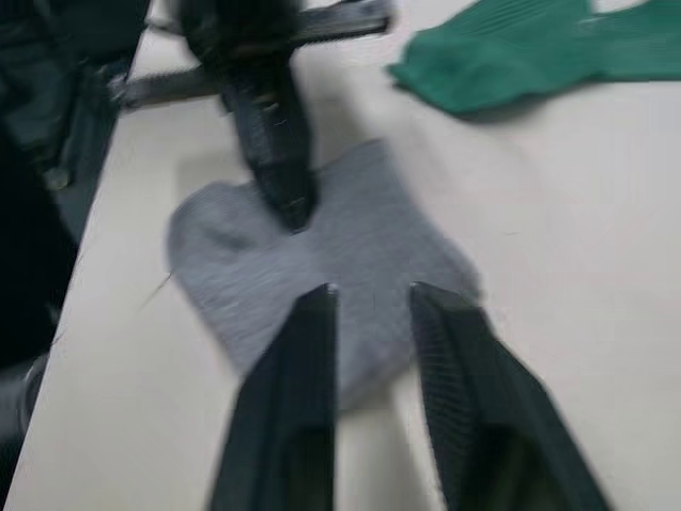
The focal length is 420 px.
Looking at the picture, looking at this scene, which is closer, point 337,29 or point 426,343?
point 426,343

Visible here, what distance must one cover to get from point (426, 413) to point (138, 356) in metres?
0.110

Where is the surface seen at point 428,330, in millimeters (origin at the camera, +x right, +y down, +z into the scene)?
(17, 15, 81)

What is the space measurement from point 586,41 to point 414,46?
98 mm

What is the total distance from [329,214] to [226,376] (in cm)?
7.4

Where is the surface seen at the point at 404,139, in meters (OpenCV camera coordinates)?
(0.031, -0.057, 0.206)

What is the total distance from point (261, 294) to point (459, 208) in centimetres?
8.7

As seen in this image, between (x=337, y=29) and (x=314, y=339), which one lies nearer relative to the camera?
(x=314, y=339)

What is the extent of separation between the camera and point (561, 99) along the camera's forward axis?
21.7cm

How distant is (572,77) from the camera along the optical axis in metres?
0.223

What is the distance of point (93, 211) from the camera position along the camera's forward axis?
0.653 feet

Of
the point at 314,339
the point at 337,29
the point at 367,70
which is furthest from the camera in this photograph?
the point at 367,70

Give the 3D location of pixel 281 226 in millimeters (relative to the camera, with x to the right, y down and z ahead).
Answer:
(-24, -12, 169)

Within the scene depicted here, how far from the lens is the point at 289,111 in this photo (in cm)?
17.2

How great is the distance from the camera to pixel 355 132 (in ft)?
0.698

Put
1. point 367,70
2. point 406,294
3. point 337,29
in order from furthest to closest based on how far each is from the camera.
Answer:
point 367,70
point 337,29
point 406,294

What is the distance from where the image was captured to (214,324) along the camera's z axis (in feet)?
0.480

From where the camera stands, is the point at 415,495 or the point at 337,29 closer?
the point at 415,495

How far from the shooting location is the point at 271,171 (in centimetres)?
16.4

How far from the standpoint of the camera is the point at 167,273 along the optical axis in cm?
16.8

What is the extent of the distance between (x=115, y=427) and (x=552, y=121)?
228 millimetres

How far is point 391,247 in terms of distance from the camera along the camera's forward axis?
156 mm

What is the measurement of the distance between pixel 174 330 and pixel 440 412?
11.1cm
